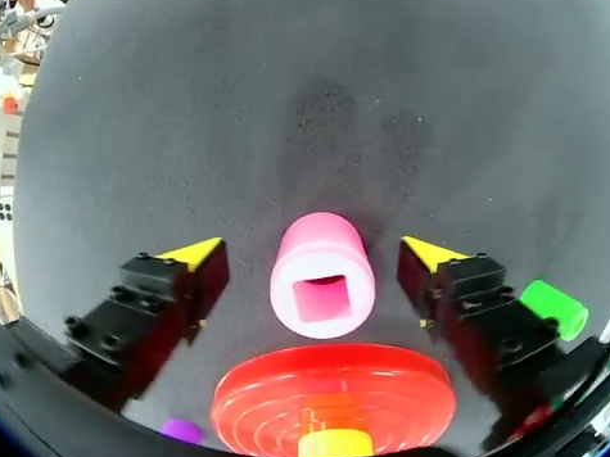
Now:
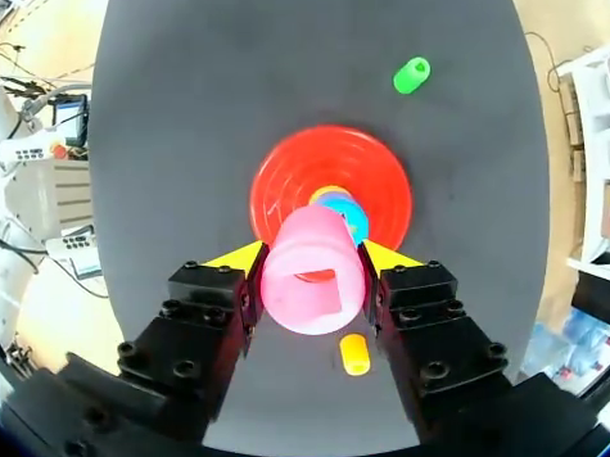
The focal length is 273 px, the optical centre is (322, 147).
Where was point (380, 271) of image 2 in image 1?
on the gripper
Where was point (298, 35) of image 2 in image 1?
[434, 147]
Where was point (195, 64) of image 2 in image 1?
[184, 100]
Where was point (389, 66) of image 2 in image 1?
[534, 269]
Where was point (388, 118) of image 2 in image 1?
hidden
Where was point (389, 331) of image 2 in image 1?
on the gripper
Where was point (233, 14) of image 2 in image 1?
[309, 17]
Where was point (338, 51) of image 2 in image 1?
[486, 220]
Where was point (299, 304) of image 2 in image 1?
moved
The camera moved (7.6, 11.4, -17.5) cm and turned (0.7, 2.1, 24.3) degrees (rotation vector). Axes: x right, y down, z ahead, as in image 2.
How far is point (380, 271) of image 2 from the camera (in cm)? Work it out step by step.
Same point in image 1: it moves with the camera, so can't triangulate
Depth by eye ~ 8.4 cm
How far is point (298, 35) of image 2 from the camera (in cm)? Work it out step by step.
Same point in image 1: (434, 147)
Lens distortion: too large to triangulate
Depth by eye ~ 30.8 cm
